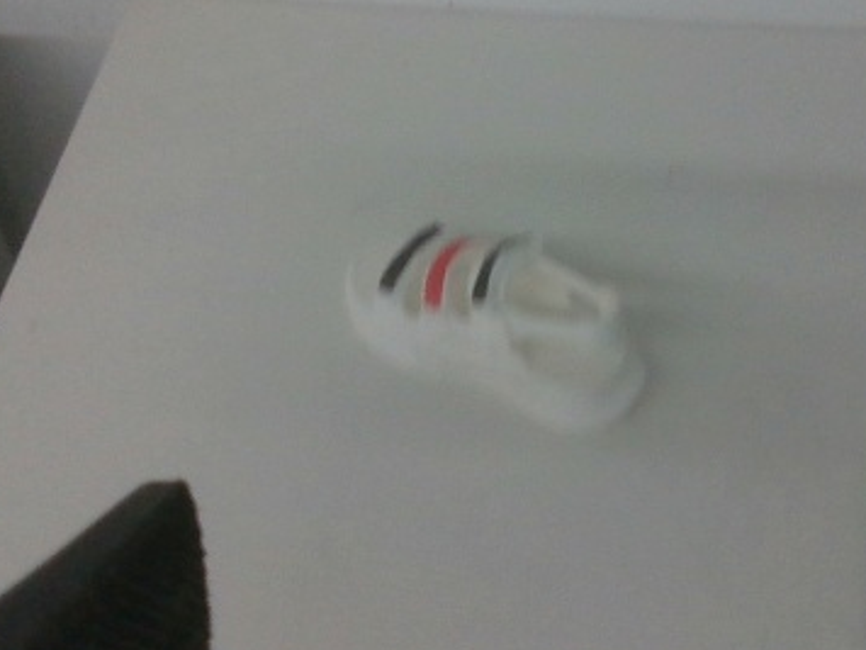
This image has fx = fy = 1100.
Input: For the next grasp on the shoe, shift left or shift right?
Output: left
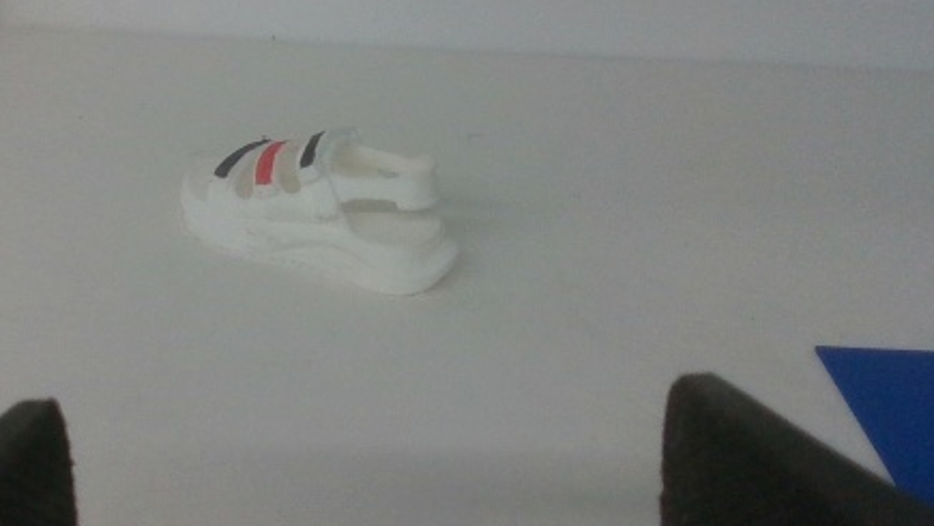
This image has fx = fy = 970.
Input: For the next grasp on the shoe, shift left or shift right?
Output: left
